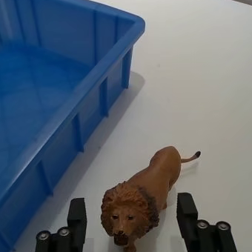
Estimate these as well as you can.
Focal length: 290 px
> Could you estimate how much farther the spot at pixel (107, 240) is from the camera than the spot at pixel (133, 217)?
Roughly 5.5 cm farther from the camera.
> Who's closer to the camera, the brown lion doll at (147, 183) or the spot at pixel (24, 56)?
It's the brown lion doll at (147, 183).
> Is the spot at pixel (118, 158) or the spot at pixel (171, 86) the nearer one?
The nearer one is the spot at pixel (118, 158).
> For this image, is the camera closer to the spot at pixel (103, 88) or not, when compared with the spot at pixel (63, 22)? (Y/N)
Y
> What distance separates the spot at pixel (24, 56) from the brown lion doll at (147, 183)?
I get 22.7 cm.
> What's the 3D distance the spot at pixel (133, 217) to the spot at pixel (63, 22)?
That's roughly 22.6 cm.
